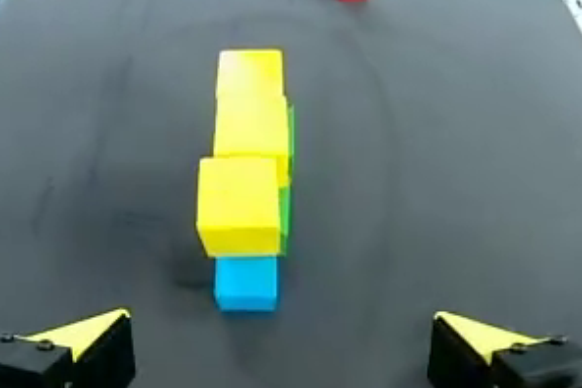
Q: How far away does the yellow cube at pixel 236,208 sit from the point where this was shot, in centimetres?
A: 15 centimetres.
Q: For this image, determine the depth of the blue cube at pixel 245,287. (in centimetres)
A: 19 centimetres.
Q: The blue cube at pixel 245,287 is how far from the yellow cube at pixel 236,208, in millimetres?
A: 60 millimetres.
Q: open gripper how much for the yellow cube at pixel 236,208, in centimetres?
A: 3 centimetres.
